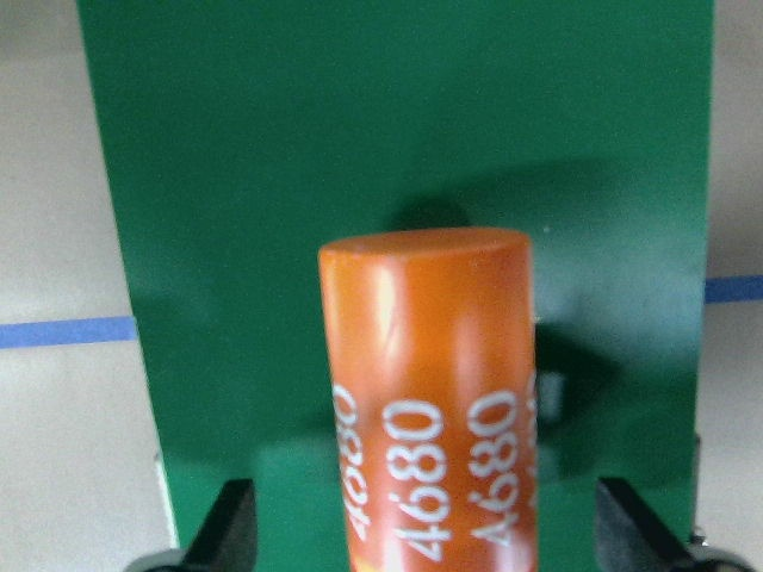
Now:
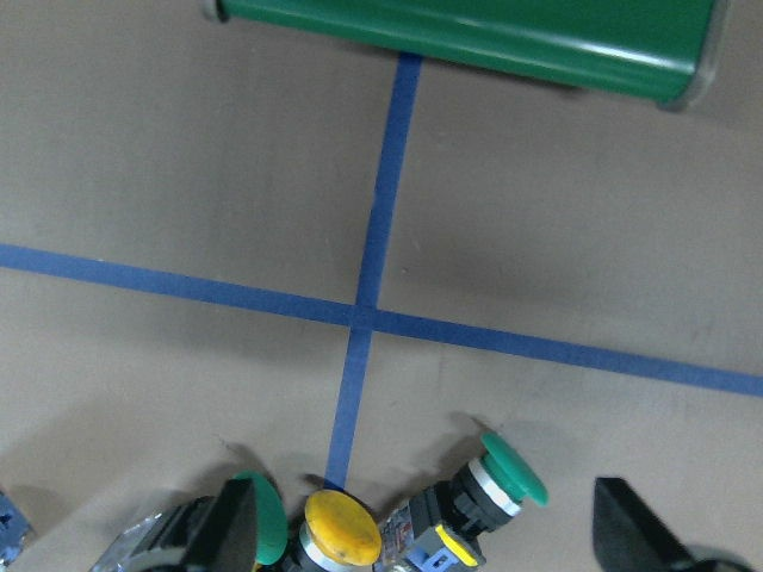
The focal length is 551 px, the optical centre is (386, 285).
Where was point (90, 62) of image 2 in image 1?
out of view
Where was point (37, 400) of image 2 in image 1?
out of view
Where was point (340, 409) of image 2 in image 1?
out of view
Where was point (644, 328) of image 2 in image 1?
out of view
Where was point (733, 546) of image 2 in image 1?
out of view
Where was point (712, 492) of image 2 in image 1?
out of view
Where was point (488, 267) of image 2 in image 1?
out of view
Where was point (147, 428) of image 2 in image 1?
out of view
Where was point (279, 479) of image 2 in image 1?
out of view
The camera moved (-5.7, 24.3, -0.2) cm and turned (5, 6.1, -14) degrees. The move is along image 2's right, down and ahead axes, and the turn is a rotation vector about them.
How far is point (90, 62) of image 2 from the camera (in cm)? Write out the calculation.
Match in image 1: out of view, so can't triangulate
Depth ≈ 23.1 cm
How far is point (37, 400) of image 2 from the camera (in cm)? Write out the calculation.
Match in image 1: out of view, so can't triangulate
Depth ≈ 24.7 cm
